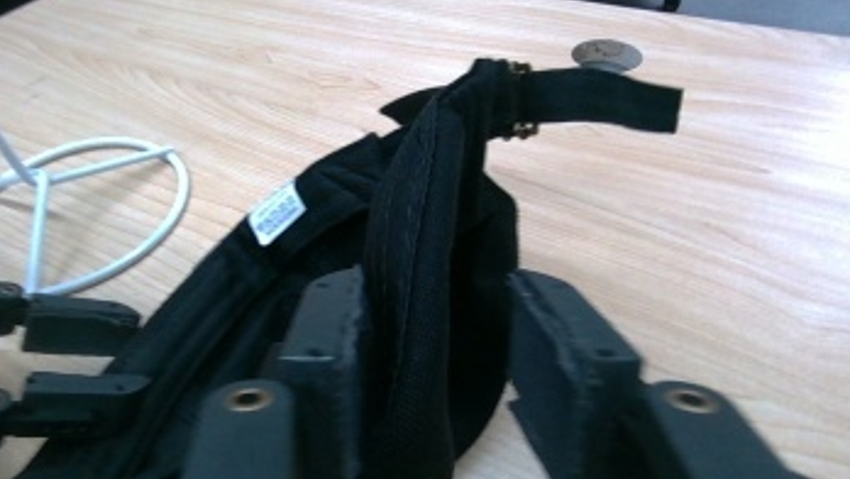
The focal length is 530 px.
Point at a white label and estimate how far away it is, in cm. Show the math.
Location: (274, 216)
Edges: (254, 232), (297, 196)
Apparent size = sqrt((297 - 254)^2 + (232 - 196)^2) = 56 px
Real size: about 2.6 cm
Distance from the camera = focal length * real size / apparent size = 530 * 2.6 / 56 = 24.6 cm
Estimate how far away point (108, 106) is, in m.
0.392
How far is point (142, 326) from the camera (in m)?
0.225
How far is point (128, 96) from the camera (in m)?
0.400
